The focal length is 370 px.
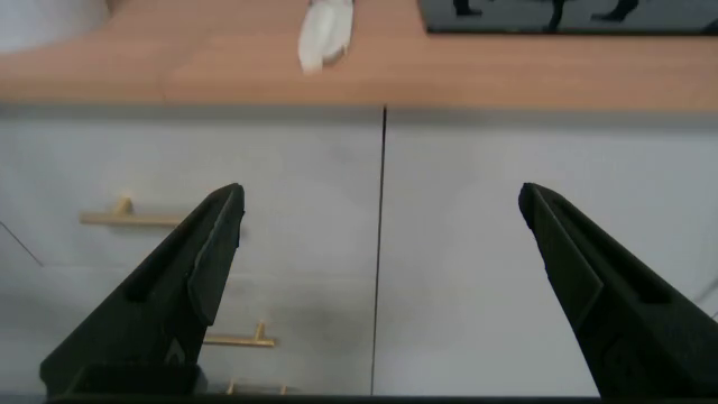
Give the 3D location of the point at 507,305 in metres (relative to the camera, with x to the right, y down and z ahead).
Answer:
(0.198, 0.139, 0.484)

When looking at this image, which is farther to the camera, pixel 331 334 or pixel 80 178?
pixel 331 334

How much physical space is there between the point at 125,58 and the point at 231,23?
98mm

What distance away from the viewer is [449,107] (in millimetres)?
258

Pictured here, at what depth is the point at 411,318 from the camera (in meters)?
0.516

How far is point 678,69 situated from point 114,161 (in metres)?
0.460

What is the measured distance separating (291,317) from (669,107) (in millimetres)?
470

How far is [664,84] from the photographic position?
0.265m

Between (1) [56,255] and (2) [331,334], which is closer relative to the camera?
(1) [56,255]

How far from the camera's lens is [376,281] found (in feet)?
1.461

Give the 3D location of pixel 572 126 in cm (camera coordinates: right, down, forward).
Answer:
(16.2, -5.6, 27.5)

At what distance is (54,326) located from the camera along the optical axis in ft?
1.873

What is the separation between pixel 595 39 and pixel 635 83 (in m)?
0.070

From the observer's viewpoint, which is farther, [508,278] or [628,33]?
[508,278]

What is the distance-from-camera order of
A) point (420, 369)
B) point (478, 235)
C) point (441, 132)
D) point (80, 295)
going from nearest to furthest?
point (441, 132), point (478, 235), point (80, 295), point (420, 369)

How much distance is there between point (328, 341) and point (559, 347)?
0.366 m

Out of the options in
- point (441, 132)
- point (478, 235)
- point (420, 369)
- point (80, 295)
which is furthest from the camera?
point (420, 369)

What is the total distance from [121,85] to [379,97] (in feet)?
0.576

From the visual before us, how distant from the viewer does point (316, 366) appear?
66.4 centimetres

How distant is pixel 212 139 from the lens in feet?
0.969

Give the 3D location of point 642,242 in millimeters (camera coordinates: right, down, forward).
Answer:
(293, 43, 376)

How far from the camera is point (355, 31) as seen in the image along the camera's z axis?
12.22 inches

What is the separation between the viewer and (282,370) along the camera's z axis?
68.7cm
